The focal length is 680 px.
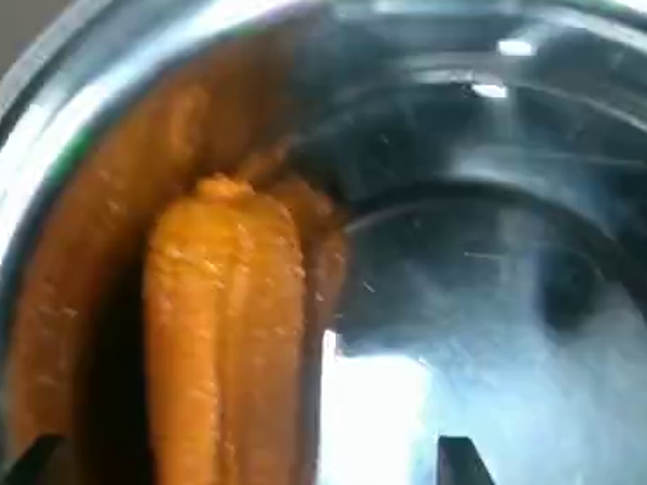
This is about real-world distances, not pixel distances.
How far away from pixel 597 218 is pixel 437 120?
58mm

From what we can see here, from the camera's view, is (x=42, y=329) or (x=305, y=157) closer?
(x=42, y=329)

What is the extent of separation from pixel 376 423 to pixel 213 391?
2.65 inches

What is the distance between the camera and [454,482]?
124 mm

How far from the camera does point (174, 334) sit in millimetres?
192

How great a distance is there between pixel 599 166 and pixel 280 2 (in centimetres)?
11.2

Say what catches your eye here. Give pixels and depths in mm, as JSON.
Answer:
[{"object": "orange corn cob", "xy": [223, 365], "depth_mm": 191}]

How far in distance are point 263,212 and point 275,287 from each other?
0.022 m

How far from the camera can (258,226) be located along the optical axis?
0.195 m

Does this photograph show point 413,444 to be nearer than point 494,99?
No

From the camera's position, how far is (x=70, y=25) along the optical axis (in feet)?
0.474

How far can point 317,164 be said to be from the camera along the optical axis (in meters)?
0.216

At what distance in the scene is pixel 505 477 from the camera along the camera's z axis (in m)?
0.222

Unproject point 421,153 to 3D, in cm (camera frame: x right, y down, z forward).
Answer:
(3.1, -2.9, 21.5)

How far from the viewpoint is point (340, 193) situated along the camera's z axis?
225 millimetres

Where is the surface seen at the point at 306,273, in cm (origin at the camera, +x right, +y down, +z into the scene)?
(-0.6, 1.0, 22.0)

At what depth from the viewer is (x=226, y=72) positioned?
160 mm

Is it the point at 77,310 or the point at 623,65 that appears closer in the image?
the point at 623,65
